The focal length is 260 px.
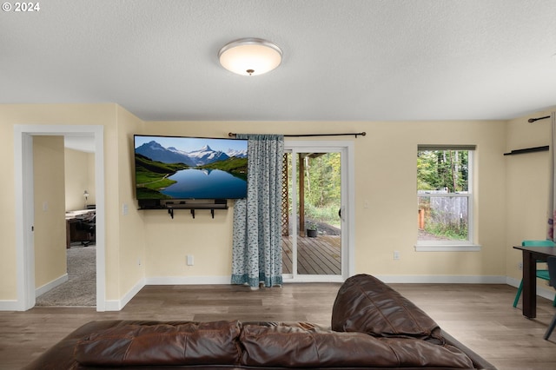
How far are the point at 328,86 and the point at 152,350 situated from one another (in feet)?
7.92

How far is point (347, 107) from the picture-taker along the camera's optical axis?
3.20 metres

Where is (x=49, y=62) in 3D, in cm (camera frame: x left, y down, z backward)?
(176, -94, -201)

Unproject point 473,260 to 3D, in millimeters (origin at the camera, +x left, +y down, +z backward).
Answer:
(-2895, 1110, -3865)

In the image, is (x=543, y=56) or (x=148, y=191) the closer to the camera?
(x=543, y=56)

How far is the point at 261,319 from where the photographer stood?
111 inches

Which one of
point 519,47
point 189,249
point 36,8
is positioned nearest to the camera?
point 36,8

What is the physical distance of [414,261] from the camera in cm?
388

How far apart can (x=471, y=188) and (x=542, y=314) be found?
1.76m

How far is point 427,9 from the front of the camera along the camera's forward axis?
143 cm

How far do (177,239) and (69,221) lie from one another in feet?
13.6

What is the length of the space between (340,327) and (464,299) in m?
2.89

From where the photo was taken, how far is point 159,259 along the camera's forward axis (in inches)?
151

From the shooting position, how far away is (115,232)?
120 inches

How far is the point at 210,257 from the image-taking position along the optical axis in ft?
12.6

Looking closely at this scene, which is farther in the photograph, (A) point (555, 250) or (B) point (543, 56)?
(A) point (555, 250)

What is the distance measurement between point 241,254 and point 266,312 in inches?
38.2

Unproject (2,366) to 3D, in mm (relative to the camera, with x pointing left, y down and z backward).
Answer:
(2208, 1450, -2094)

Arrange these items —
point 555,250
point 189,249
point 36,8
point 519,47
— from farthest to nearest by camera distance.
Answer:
point 189,249 → point 555,250 → point 519,47 → point 36,8

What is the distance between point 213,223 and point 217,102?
5.76 ft

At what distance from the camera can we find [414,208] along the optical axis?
388 cm

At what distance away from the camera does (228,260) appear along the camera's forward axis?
3844mm

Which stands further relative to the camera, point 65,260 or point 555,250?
point 65,260
